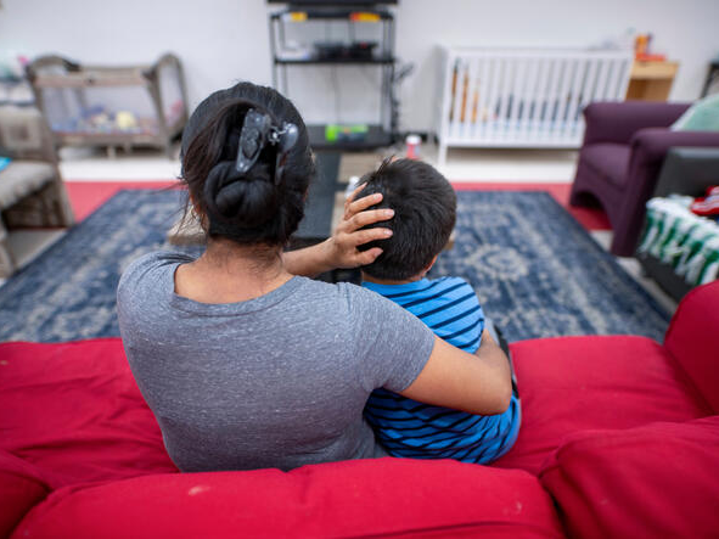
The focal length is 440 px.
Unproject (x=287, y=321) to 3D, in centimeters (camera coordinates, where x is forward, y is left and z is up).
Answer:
(53, 9, -6)

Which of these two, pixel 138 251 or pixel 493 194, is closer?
pixel 138 251

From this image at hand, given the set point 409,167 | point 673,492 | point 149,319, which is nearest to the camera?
point 673,492

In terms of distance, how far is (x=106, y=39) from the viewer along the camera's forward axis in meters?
4.00

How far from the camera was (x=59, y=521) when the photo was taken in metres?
0.45

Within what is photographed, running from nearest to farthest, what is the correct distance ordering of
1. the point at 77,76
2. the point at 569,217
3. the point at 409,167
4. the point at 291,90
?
1. the point at 409,167
2. the point at 569,217
3. the point at 77,76
4. the point at 291,90

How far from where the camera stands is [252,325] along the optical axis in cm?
53

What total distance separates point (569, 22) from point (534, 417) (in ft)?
13.7

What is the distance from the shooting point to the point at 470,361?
2.15 ft

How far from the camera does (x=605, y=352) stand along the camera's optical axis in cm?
117

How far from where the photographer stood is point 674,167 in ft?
6.69

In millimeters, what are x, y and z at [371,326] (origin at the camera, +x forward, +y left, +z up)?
(550, -15, -71)

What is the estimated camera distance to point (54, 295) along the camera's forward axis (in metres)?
2.07

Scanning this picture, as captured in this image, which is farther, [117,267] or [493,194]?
[493,194]

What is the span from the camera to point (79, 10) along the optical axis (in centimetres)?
390

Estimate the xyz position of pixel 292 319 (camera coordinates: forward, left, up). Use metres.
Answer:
(0.53, 0.08, -0.06)

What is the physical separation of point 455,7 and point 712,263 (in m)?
3.23

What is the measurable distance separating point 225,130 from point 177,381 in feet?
1.07

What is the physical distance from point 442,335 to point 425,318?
0.04m

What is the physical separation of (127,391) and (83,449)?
0.18 metres

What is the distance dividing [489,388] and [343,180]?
1.82 metres

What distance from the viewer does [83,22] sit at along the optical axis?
12.9 ft

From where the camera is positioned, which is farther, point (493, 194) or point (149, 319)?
point (493, 194)
